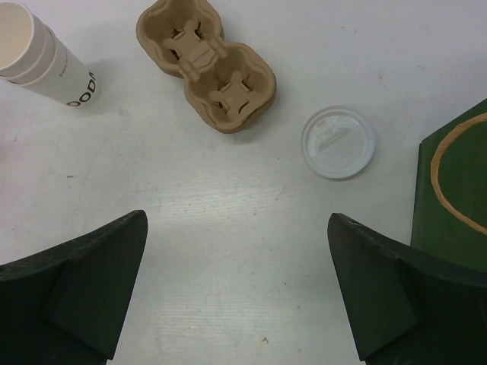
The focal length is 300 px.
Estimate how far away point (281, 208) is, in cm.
40.8
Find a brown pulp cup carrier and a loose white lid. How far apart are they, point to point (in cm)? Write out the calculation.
Brown pulp cup carrier: pixel (205, 64), depth ≈ 38.6 cm
Loose white lid: pixel (338, 142), depth ≈ 39.6 cm
Gap in the image plane ≈ 20.1 cm
Depth gap = 39.6 − 38.6 = 1.0 cm
Total distance = √(gap in the image plane² + depth gap²) = √(20.1² + 1.0²) = 20.1 cm
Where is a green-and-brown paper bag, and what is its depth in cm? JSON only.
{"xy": [453, 189], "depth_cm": 27.2}
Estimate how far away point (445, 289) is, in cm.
6.5
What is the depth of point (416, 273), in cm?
7.5
